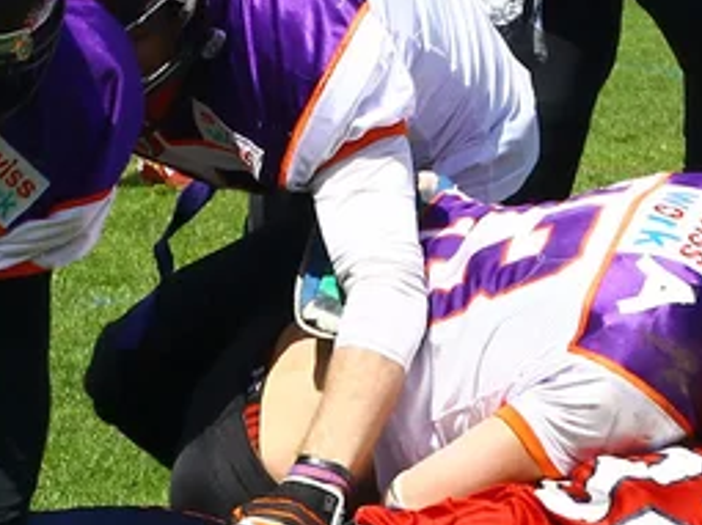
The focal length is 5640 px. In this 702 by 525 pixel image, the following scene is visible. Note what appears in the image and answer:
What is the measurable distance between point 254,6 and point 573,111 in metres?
3.71

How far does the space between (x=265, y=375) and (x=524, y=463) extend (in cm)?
116

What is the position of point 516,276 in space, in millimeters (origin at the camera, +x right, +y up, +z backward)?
(253, -21, -8661)

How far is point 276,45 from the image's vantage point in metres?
8.73

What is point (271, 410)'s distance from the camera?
9137 millimetres

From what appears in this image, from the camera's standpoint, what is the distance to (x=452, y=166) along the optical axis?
9804 millimetres

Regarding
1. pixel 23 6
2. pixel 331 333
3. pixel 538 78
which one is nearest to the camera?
pixel 23 6

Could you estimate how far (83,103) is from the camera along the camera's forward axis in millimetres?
7961

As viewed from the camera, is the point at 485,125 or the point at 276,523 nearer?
the point at 276,523

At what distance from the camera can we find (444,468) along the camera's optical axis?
27.4ft

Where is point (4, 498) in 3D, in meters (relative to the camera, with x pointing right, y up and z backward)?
(-0.49, -0.33, -7.91)

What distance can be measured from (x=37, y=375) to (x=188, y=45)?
2.99 ft

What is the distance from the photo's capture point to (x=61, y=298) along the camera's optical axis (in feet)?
54.0

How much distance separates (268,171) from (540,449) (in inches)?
33.7

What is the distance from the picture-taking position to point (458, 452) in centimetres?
837

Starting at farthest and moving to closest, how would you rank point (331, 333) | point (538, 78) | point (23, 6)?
point (538, 78) > point (331, 333) > point (23, 6)

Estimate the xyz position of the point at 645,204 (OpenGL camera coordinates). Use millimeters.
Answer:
(454, 89, -8696)

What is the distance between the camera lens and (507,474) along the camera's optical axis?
27.1 ft

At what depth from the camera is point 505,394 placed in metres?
8.60

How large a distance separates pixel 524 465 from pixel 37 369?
2.42ft

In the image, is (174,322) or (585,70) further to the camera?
(585,70)

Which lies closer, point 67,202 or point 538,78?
point 67,202

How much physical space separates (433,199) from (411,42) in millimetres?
278
